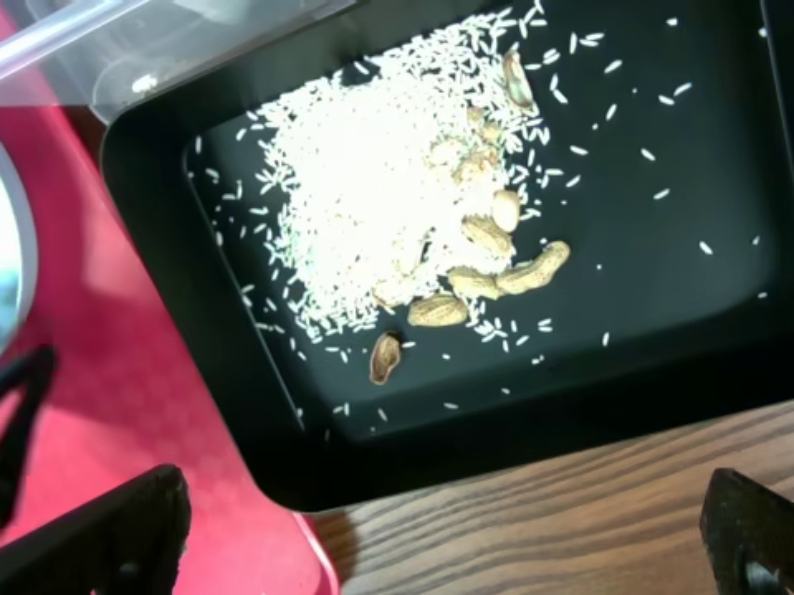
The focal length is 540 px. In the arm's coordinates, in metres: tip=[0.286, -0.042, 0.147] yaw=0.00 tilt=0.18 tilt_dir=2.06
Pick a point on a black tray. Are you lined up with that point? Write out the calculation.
Black tray: pixel (748, 200)
Where the gripper would land: (475, 284)
Error right in the picture ≈ 0.111 m
Error up in the picture ≈ 0.039 m
Picture right, in the arm's axes = (cos(yaw), sin(yaw)) = (cos(0.00), sin(0.00)) = (1.000, 0.000)
Picture up, in the arm's axes = (-sin(yaw), cos(yaw)) = (0.000, 1.000)
Move = error right × picture right + error up × picture up = 0.111 × (1.000, 0.000) + 0.039 × (0.000, 1.000) = (0.111, 0.039) m
New position = tip + move = (0.286, -0.042) + (0.111, 0.039) = (0.397, -0.003) m
Length of the move = √(0.111² + 0.039²) = 0.118 m
Lined up (within 0.02 m)? 0.118 ≥ 0.02, so no
